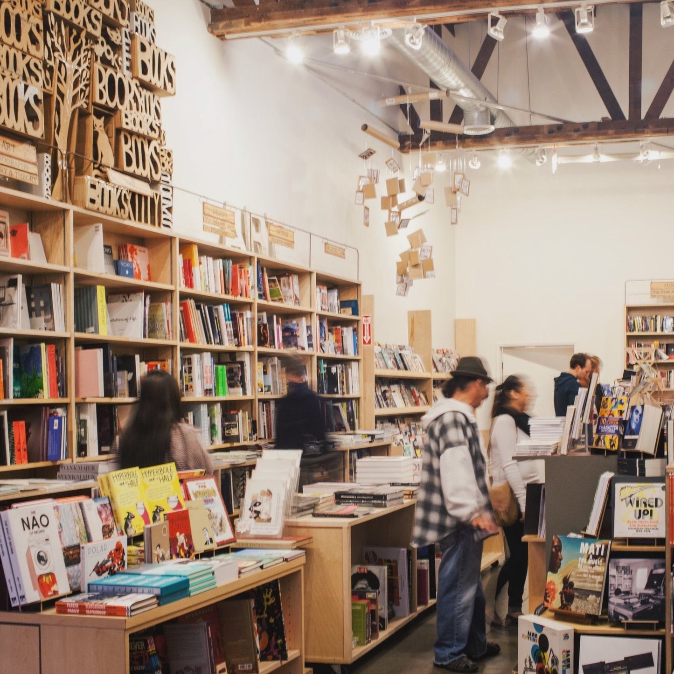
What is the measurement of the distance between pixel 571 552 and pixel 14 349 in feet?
8.94

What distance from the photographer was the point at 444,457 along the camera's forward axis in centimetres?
423

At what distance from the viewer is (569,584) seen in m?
3.58

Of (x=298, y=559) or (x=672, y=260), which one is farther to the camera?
(x=672, y=260)

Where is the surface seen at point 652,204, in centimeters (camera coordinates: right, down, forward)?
(402, -169, 1089)

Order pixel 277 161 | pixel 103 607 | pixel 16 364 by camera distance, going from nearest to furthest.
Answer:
pixel 103 607
pixel 16 364
pixel 277 161

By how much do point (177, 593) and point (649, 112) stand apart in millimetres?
8815

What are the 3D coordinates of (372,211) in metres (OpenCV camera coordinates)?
(0.39, -1.37, 9.32)

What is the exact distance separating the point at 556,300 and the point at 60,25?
811 centimetres

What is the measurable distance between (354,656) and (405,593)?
3.18 feet

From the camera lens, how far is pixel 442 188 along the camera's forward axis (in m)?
11.4

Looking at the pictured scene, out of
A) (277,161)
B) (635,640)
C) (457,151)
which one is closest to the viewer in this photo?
(635,640)

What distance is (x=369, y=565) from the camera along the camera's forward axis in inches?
200

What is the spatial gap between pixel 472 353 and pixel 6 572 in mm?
9381

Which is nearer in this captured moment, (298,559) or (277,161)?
(298,559)

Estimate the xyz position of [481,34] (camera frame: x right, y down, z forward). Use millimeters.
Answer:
(1950, -4077, 11531)

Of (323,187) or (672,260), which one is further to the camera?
(672,260)

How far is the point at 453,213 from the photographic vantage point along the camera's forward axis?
8.79 metres

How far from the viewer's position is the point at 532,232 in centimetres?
1141

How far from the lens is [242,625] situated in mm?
3295

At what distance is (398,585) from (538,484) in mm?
1257

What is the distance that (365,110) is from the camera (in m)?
9.34

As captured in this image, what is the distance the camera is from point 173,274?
509 centimetres
